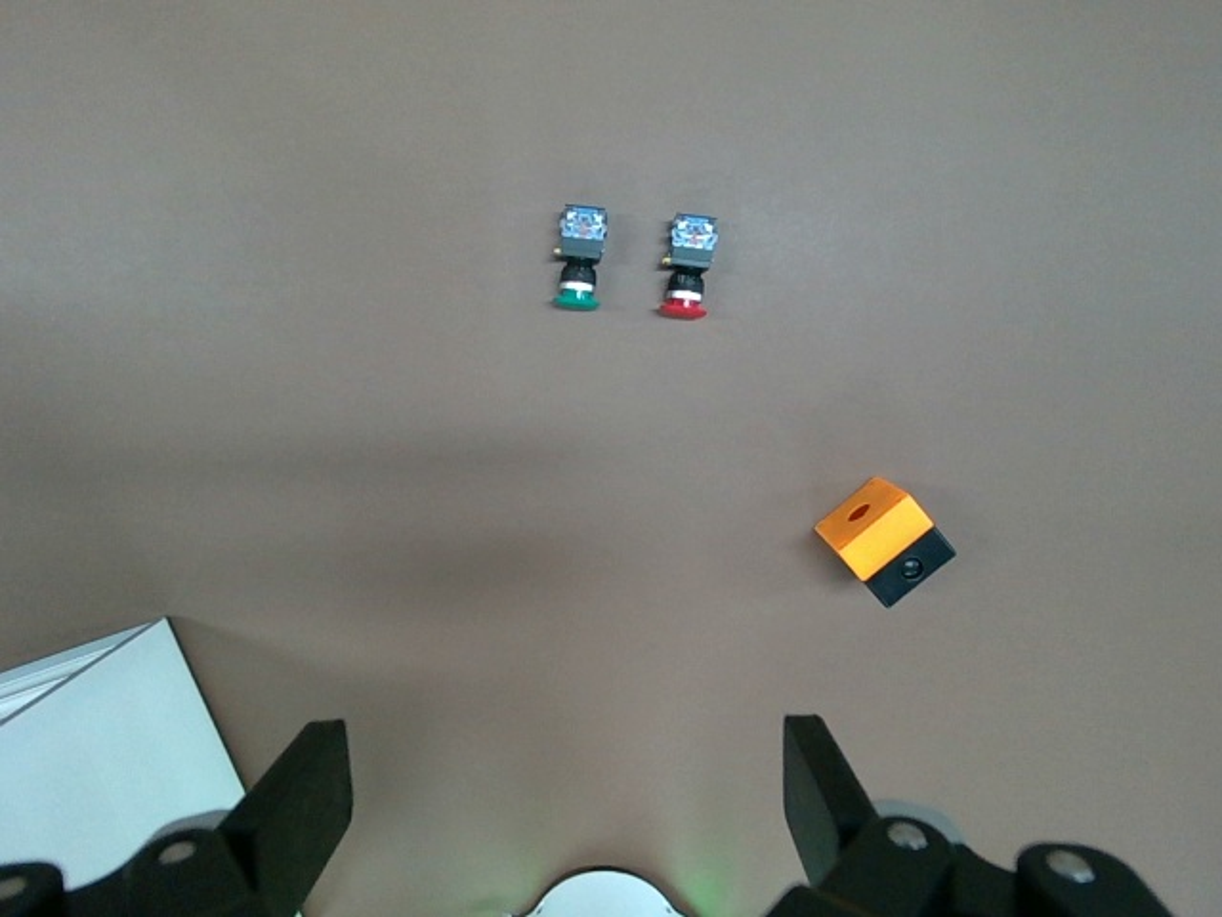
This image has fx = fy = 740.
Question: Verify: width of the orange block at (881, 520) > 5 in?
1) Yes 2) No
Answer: 2) No

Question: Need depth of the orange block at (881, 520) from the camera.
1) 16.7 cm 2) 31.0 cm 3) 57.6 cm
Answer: 3) 57.6 cm

